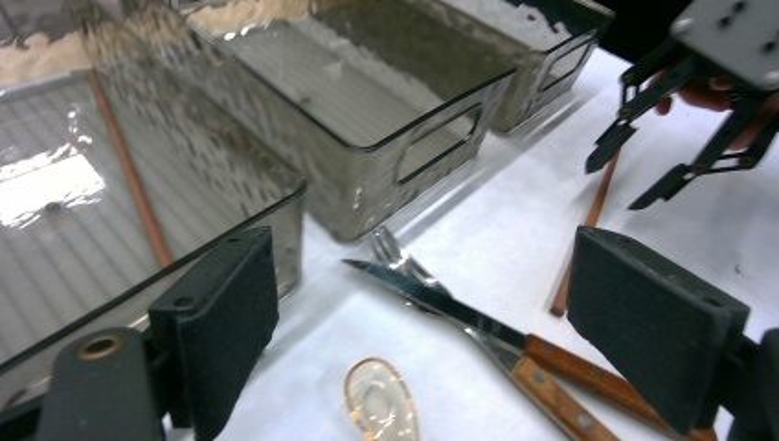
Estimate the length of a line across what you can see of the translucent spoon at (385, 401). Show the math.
Physical span: about 2.9 cm
Opposite edges: (352, 413), (409, 393)
Span in pixels = sqrt((409 - 352)^2 + (413 - 393)^2) = 60 px
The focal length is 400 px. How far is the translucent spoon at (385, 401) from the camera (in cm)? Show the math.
Depth = focal length * physical span / span in pixels = 400 * 2.9 / 60 = 19.3 cm
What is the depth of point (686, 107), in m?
0.44
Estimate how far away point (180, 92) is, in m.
0.21
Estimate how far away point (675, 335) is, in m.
0.07
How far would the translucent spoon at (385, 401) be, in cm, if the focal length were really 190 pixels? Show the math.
Depth = focal length * physical span / span in pixels = 190 * 2.9 / 60 = 9.2 cm
